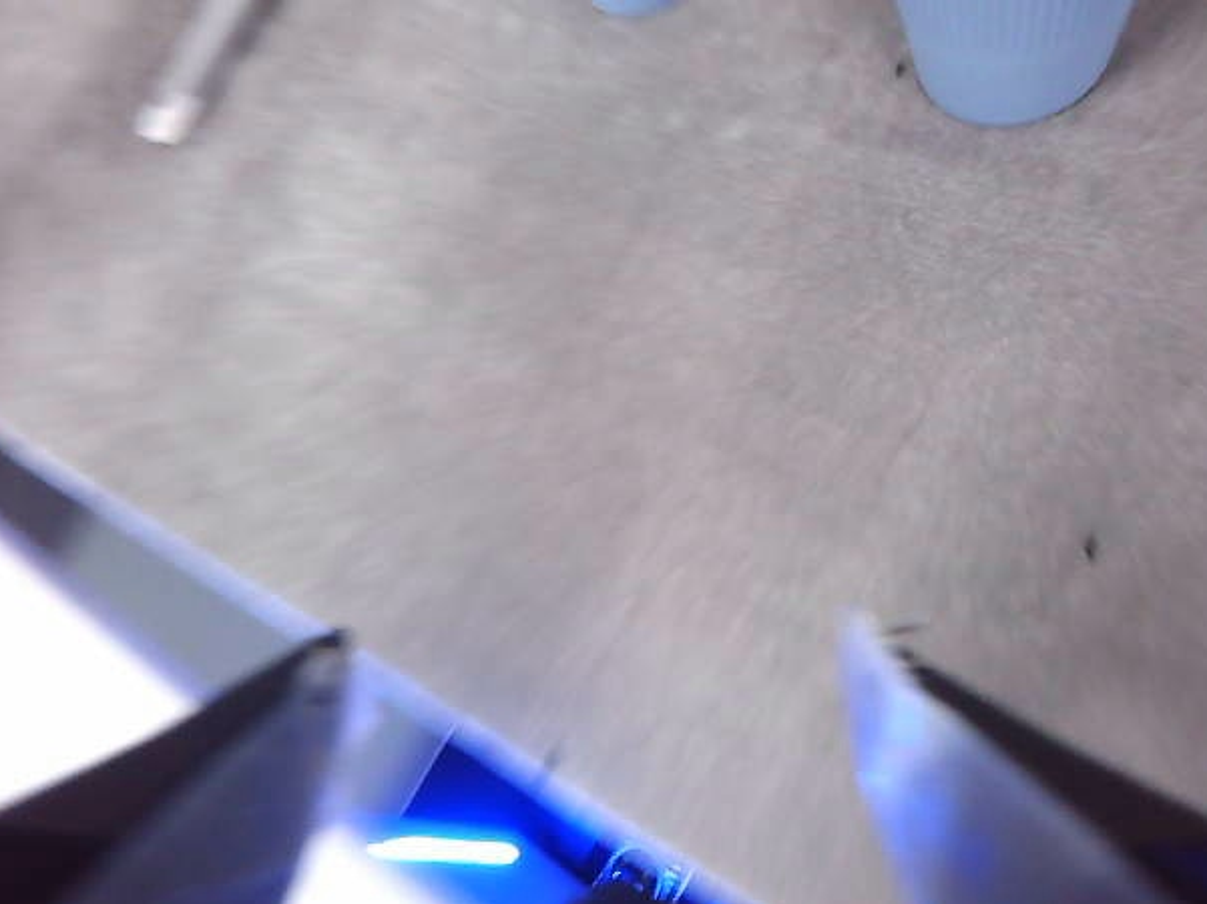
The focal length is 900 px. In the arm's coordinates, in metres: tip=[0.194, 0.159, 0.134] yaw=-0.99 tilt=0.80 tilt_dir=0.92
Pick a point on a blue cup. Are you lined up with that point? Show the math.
Blue cup: pixel (997, 61)
Where the gripper would land, going straight down: (758, 742)
Offset right in the image ≈ 0.081 m
Offset up in the image ≈ 0.173 m
Image right, in the arm's axes = (cos(yaw), sin(yaw)) = (cos(-0.99), sin(-0.99)) = (0.549, -0.836)
Image up, in the arm's axes = (-sin(yaw), cos(yaw)) = (0.836, 0.549)
Move = offset right * image right + offset up * image up = 0.081 * (0.549, -0.836) + 0.173 * (0.836, 0.549) = (0.189, 0.027) m
New position = tip + move = (0.194, 0.159) + (0.189, 0.027) = (0.383, 0.186) m
Length of the move = sqrt(0.189^2 + 0.027^2) = 0.191 m
Lined up (within 0.02 m)? 0.191 >= 0.02, so no
